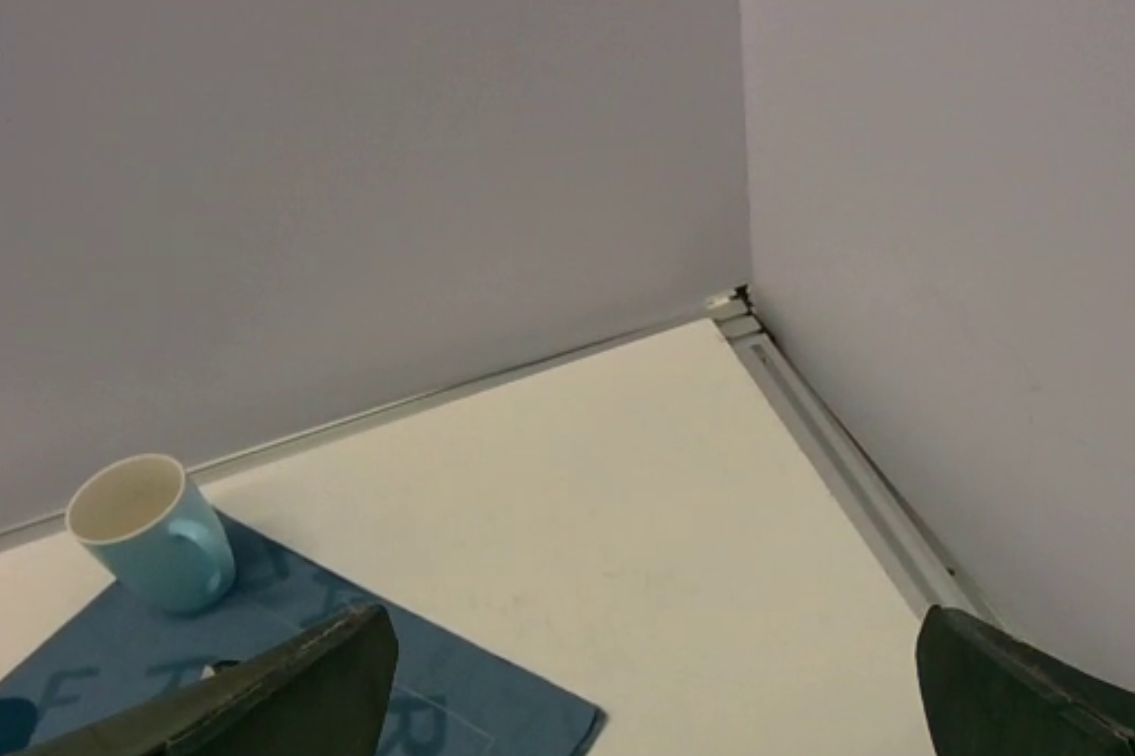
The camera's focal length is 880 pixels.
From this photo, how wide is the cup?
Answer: 8.3 cm
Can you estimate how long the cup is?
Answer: 12.0 cm
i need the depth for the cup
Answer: 58.3 cm
